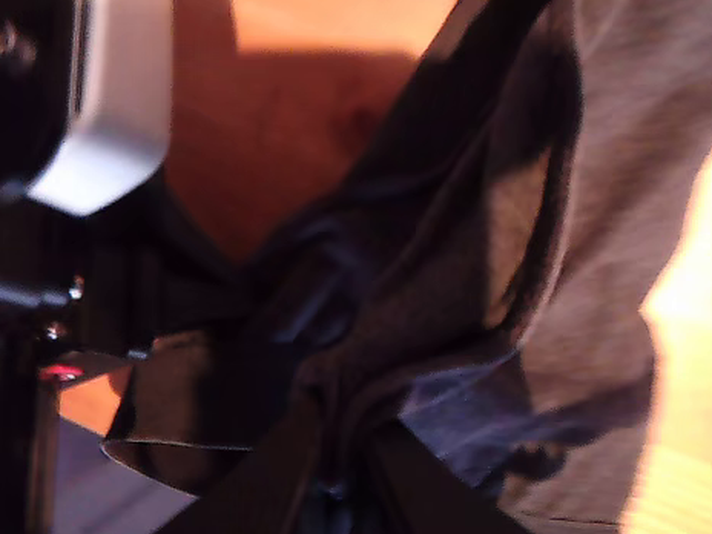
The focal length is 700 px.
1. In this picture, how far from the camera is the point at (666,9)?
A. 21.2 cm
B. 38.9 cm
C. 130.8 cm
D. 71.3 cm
A. 21.2 cm
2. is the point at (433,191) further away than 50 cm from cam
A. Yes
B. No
B. No
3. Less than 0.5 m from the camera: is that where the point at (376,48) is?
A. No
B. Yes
B. Yes
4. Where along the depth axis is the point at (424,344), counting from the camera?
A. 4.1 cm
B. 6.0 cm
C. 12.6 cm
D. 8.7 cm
C. 12.6 cm
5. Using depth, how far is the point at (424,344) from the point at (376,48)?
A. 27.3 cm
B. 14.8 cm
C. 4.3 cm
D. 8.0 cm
B. 14.8 cm
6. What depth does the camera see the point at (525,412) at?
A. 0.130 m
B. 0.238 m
B. 0.238 m
